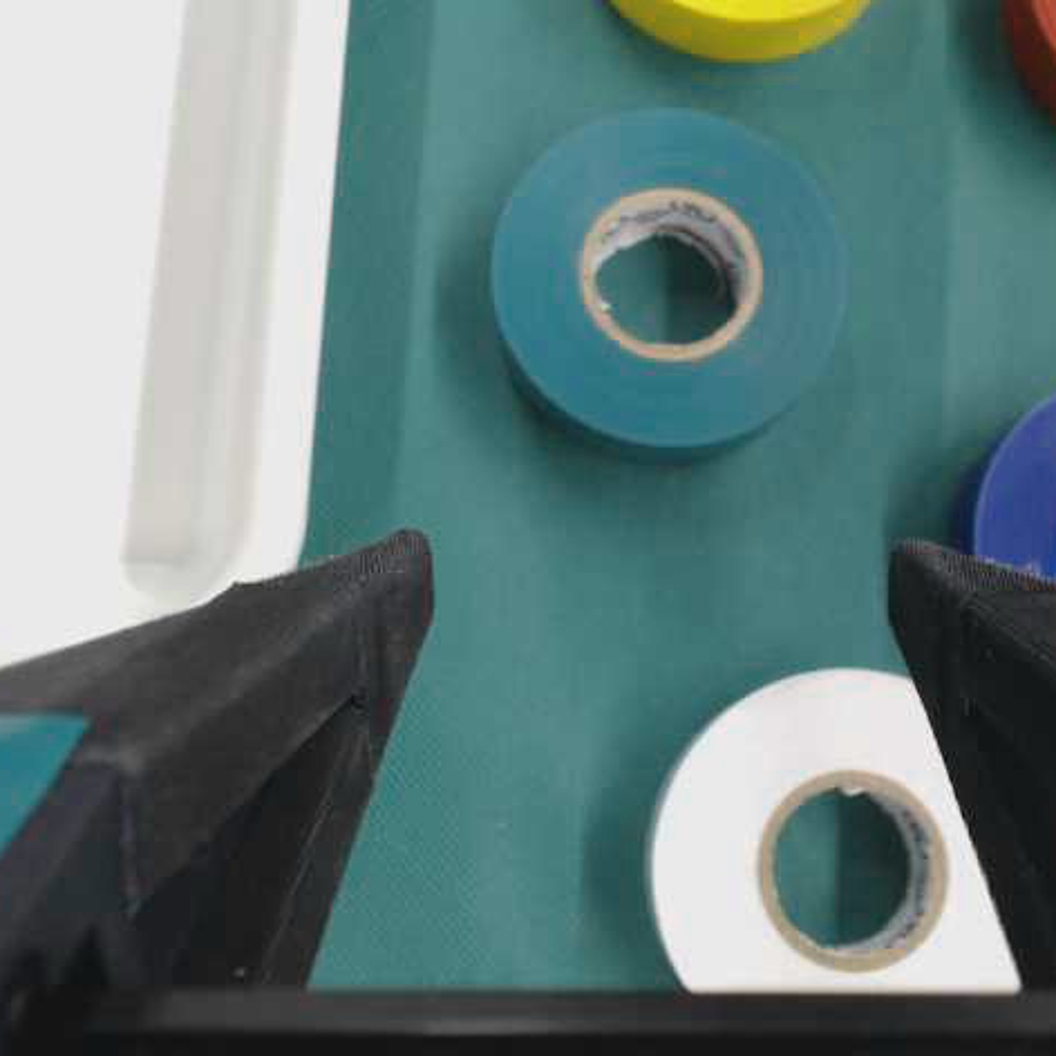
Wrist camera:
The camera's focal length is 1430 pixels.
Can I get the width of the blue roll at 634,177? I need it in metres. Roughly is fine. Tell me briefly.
The physical width of the blue roll at 634,177 comes out to 0.07m.
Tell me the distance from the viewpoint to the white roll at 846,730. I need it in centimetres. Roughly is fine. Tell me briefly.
Measured from the camera, the white roll at 846,730 is 27cm away.
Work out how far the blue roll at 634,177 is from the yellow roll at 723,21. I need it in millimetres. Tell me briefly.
Going straight from the blue roll at 634,177 to the yellow roll at 723,21 covers 41mm.
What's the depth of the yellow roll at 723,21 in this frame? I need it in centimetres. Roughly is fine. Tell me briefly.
The yellow roll at 723,21 lies at roughly 30cm from the camera.
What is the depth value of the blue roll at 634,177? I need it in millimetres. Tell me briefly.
From the viewpoint of this photo, the blue roll at 634,177 is 291mm away.
